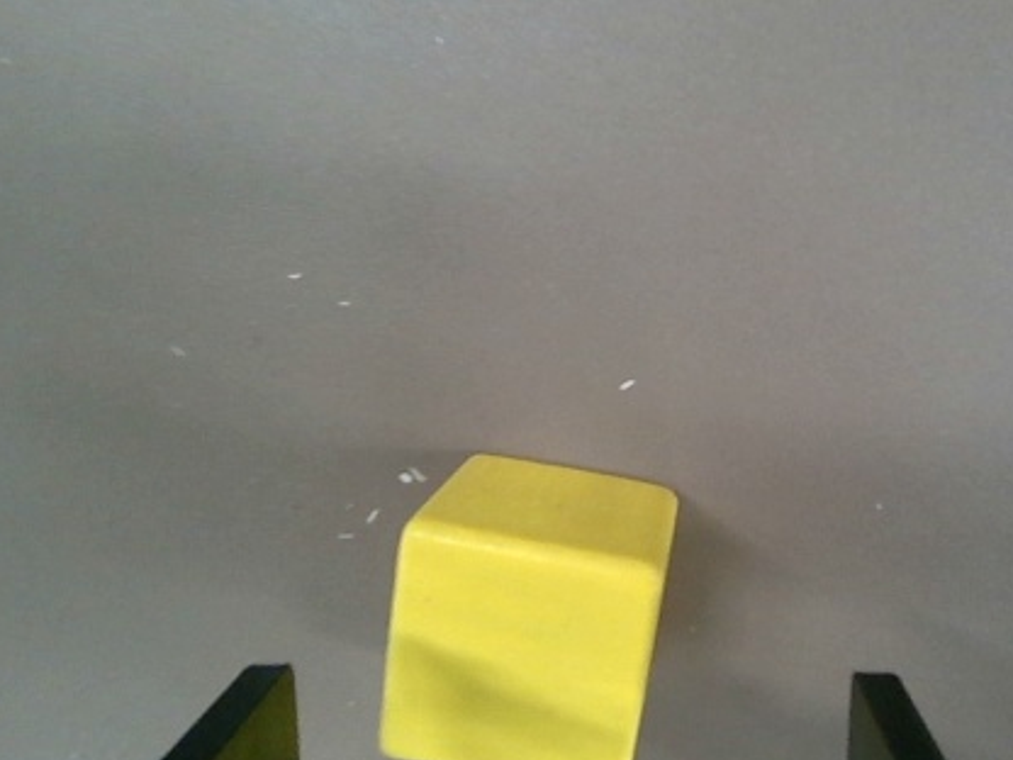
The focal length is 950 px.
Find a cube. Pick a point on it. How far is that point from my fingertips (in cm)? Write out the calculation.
Where the fingertips would meet: at (582, 695), depth ≈ 16.4 cm
Cube: at (529, 624), depth ≈ 17.2 cm
Ahead = object depth − fingertip depth = 17.2 − 16.4 = 0.8 cm
Right of the fingertips ≈ -1.0 cm
Down from the fingertips ≈ -1.0 cm
Total distance = √(ahead² + right² + down²) = √(0.8² + (-1.0)² + (-1.0)²) = 1.6 cm
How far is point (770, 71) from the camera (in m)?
0.197
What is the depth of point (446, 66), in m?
0.203
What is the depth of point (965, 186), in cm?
19.8
